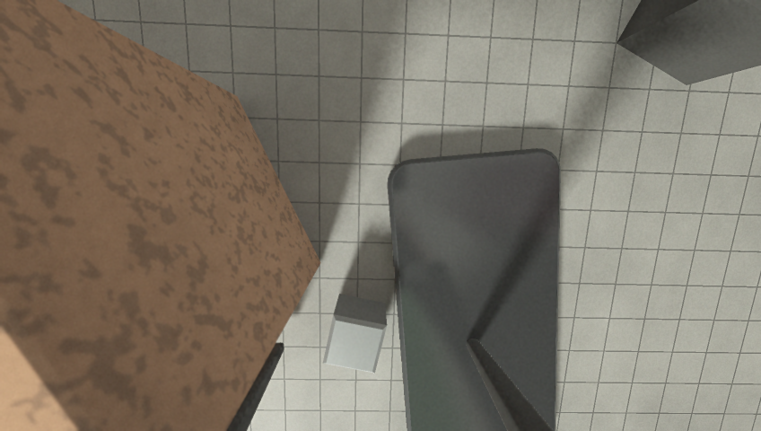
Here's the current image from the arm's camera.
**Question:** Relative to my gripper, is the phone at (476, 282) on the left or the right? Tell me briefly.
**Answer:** Aligning the TCP with the phone at (476, 282) requires a shift to the right.

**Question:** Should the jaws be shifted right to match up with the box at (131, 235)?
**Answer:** No.

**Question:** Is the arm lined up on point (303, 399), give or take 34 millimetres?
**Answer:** No.

